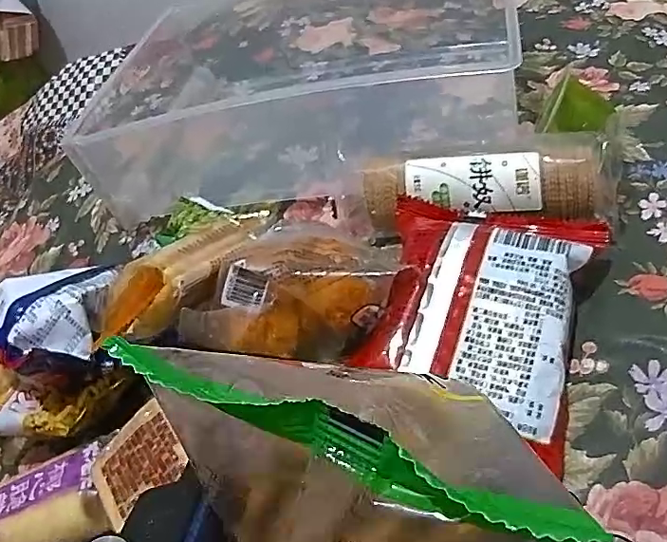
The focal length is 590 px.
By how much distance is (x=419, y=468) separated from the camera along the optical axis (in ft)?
0.244

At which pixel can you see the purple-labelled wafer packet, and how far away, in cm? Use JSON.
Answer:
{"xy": [39, 504], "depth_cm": 20.2}

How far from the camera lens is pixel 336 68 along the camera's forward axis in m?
0.412

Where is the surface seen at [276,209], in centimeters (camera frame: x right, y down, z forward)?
(-3.2, -3.5, 32.8)

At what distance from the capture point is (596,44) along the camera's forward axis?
36.7 cm

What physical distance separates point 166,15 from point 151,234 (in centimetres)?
17.6

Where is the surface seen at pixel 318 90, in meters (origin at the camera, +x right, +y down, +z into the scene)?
(-0.007, -0.082, 0.260)

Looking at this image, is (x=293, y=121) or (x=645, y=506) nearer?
(x=645, y=506)

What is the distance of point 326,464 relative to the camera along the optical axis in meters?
0.077

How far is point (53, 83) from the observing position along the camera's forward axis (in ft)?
3.240

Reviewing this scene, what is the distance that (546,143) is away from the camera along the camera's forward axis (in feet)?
0.788

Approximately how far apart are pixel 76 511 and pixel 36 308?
3.47 inches

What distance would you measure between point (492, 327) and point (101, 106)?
274 millimetres

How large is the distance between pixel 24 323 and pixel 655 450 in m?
0.252

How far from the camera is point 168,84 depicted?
0.407 meters

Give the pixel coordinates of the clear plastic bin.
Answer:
[314, 67]

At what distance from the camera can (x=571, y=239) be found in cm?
21.9

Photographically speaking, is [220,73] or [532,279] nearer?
[532,279]
